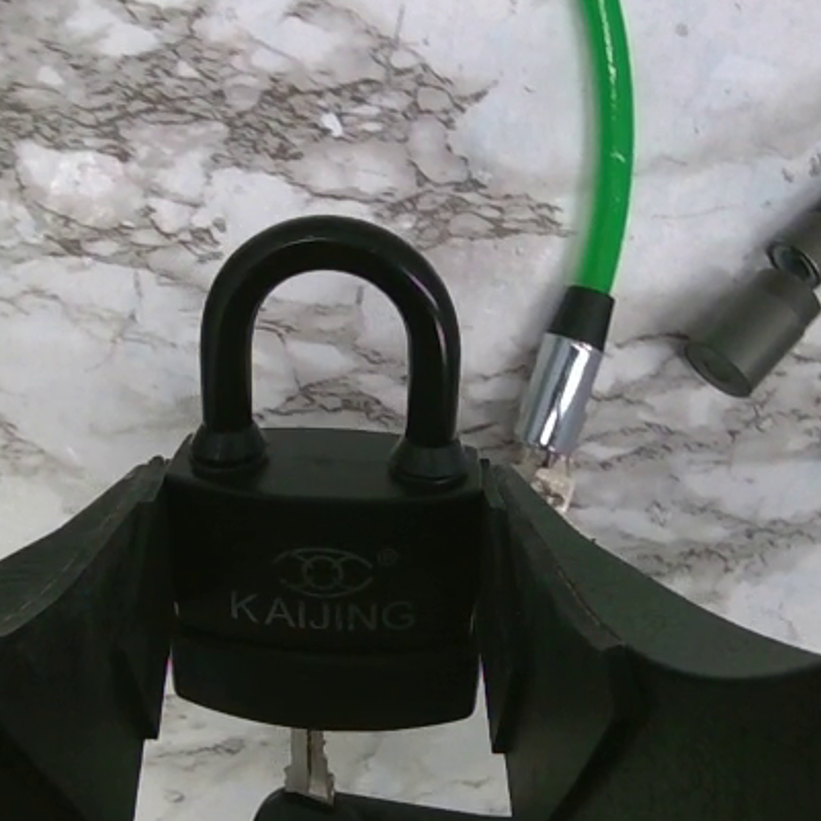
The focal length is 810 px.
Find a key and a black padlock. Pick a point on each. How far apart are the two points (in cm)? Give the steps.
Key: at (310, 779), depth ≈ 16.1 cm
Black padlock: at (324, 543), depth ≈ 12.4 cm
Offset across the image ≈ 5.5 cm
Depth offset = 16.1 - 12.4 = 3.7 cm
Total distance = √(offset across the image² + depth offset²) = √(5.5² + 3.7²) = 6.6 cm
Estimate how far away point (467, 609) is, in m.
0.131
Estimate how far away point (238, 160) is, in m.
0.262
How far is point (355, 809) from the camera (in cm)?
16.3
